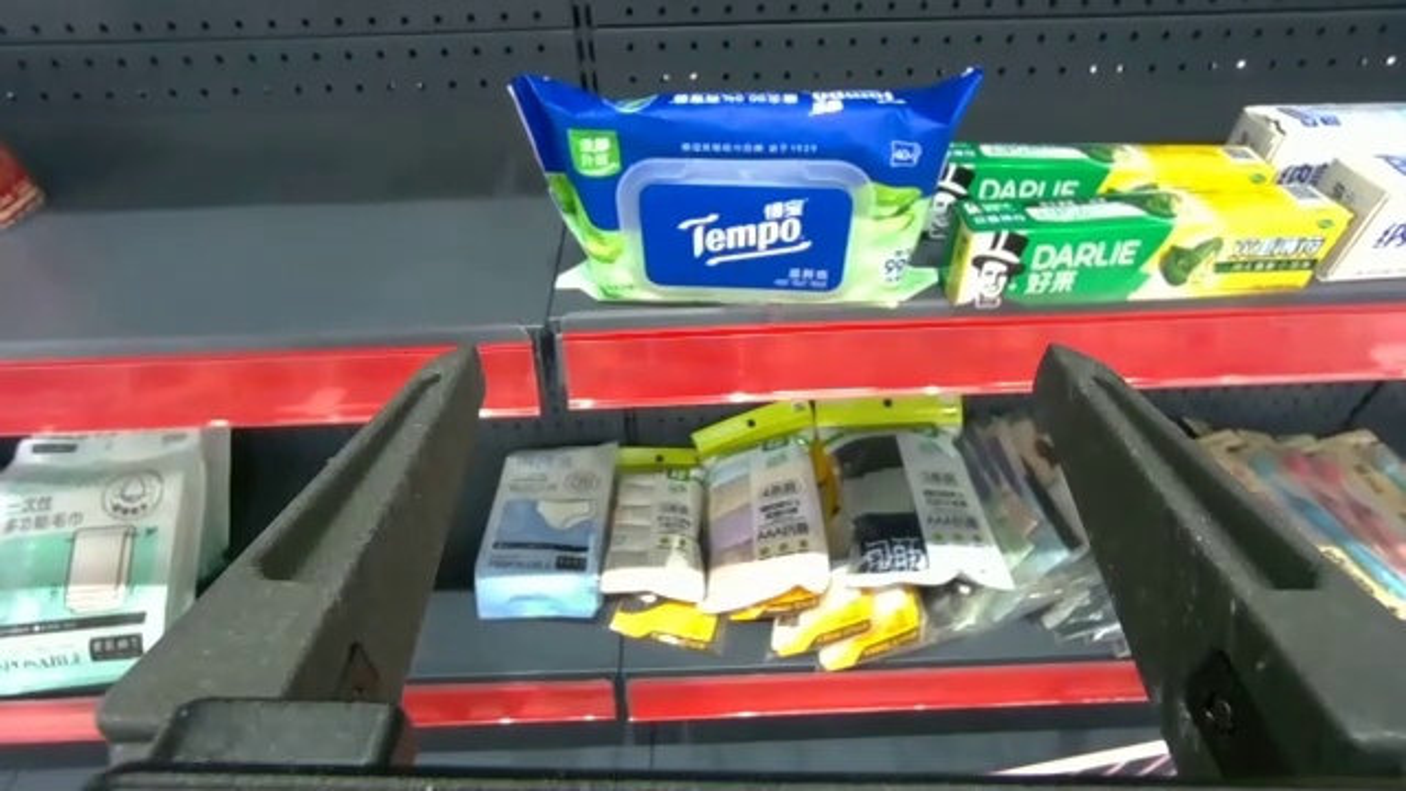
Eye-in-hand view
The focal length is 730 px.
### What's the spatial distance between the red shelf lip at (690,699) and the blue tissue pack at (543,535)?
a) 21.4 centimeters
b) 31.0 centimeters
a) 21.4 centimeters

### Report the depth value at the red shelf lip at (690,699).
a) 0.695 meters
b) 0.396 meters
a) 0.695 meters

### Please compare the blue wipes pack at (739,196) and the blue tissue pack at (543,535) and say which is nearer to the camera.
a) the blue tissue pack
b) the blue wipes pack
b) the blue wipes pack

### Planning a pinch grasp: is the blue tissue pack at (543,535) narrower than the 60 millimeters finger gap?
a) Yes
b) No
b) No

